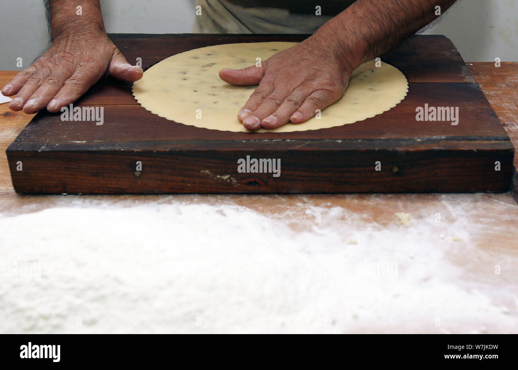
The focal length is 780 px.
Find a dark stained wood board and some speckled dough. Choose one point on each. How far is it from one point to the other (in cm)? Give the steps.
Dark stained wood board: pixel (297, 150), depth ≈ 90.2 cm
Speckled dough: pixel (222, 100), depth ≈ 104.3 cm
Gap across the image ≈ 12.0 cm
Depth gap = 104.3 − 90.2 = 14.1 cm
Straight-line distance = √(gap across the image² + depth gap²) = √(12.0² + 14.1²) = 18.5 cm
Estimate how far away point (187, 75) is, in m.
1.134
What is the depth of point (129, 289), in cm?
79.4
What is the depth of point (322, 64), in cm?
104.6
